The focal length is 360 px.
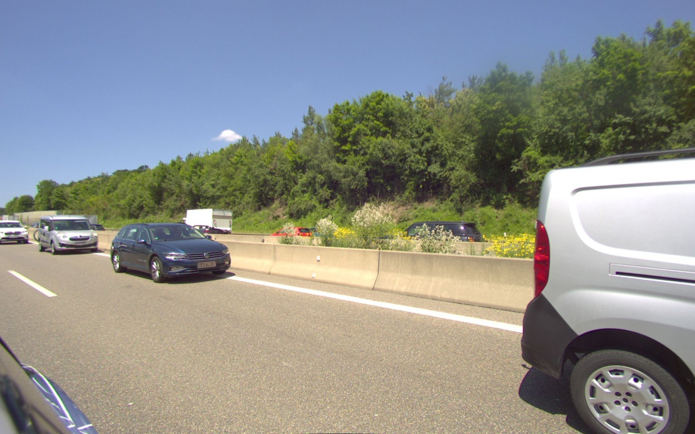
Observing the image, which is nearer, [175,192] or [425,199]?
[425,199]

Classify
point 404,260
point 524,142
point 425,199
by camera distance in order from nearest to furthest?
point 404,260 < point 524,142 < point 425,199

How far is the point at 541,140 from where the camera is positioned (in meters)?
32.1

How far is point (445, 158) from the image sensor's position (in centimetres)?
3778

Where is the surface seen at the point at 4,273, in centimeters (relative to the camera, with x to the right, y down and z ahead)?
(-1012, 168, 1081)

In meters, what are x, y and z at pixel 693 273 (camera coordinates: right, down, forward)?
(1.99, 0.32, 2.05)

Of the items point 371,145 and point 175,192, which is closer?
point 371,145

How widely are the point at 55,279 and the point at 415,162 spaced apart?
34.1 m

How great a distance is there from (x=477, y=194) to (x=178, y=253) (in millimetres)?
34244

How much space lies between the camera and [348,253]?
26.7ft

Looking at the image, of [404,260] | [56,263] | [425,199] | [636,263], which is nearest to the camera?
[636,263]

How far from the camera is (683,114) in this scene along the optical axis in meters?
27.6

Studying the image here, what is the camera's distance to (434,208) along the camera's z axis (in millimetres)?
38020

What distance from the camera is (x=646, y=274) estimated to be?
7.24 feet

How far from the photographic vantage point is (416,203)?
4037 cm

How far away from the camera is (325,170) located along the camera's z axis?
158 ft

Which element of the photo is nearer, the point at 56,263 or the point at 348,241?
the point at 348,241

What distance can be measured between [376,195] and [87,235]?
34.4 m

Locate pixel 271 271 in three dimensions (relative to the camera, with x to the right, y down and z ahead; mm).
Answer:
(-1890, 1460, 9654)

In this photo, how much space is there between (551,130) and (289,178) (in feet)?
117

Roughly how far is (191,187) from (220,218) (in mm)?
37268

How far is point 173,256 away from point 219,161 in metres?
74.7

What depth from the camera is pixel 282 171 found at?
54.6 meters
